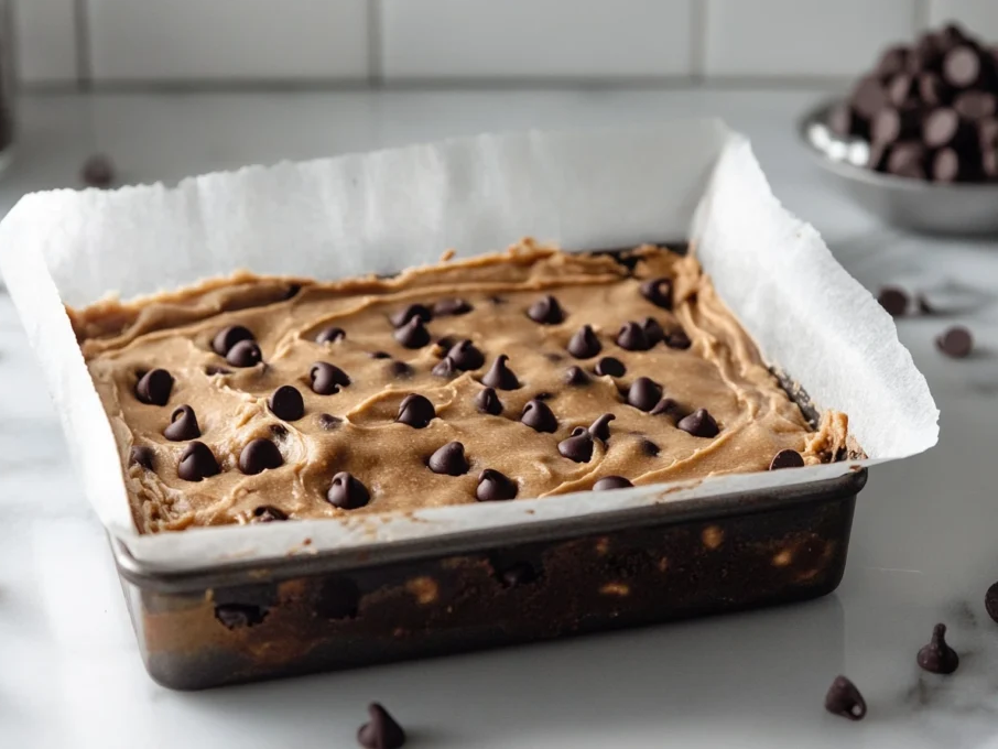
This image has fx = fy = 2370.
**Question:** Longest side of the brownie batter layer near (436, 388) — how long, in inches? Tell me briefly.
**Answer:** Looks like 7.6 inches.

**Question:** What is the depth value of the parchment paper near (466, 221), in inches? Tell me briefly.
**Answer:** I'd estimate 27.1 inches.

